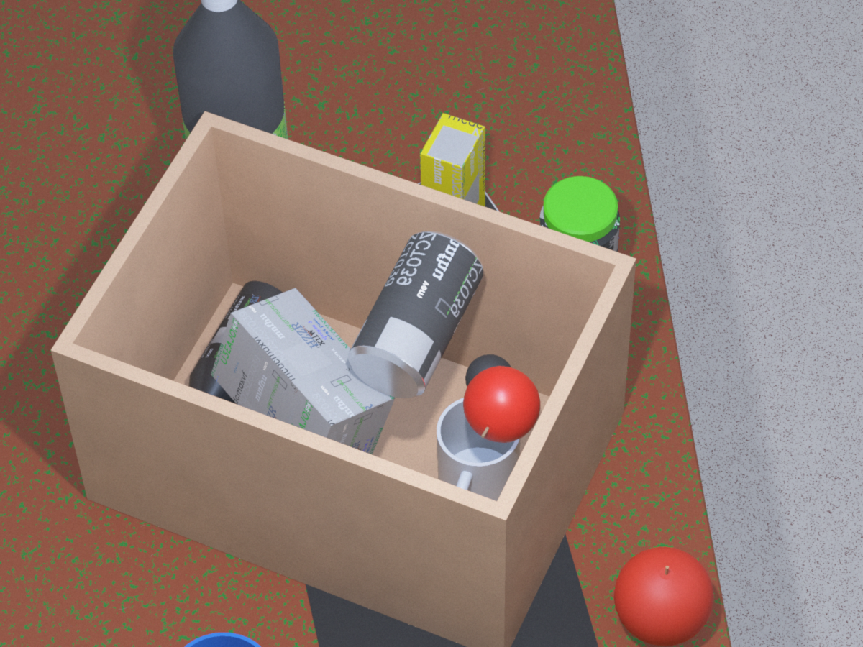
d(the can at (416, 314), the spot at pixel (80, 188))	0.49m
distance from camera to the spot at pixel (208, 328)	2.22m
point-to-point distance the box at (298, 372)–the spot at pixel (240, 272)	0.27m
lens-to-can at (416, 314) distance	1.96m
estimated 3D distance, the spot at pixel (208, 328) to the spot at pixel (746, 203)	1.30m
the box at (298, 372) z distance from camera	1.99m
